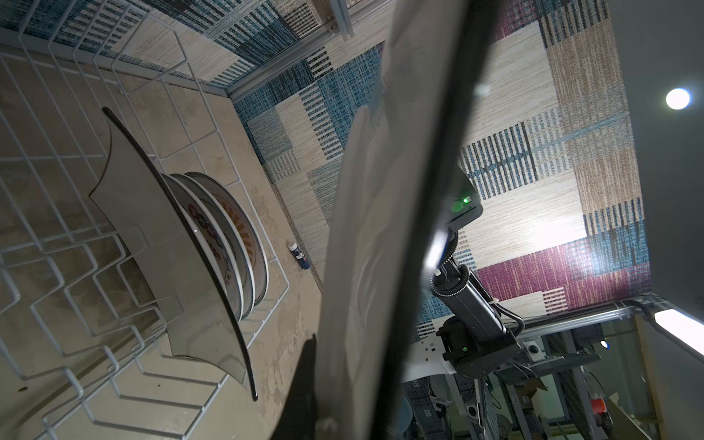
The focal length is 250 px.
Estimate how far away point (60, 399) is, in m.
0.235
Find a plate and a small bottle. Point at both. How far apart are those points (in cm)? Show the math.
Plate: pixel (240, 219), depth ≈ 29.0 cm
Small bottle: pixel (294, 248), depth ≈ 73.8 cm
Gap in the image plane ≈ 9.4 cm
Depth gap = 73.8 - 29.0 = 44.8 cm
Distance = √(gap in the image plane² + depth gap²) = √(9.4² + 44.8²) = 45.8 cm
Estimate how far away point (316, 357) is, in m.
0.078
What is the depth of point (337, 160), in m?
0.774
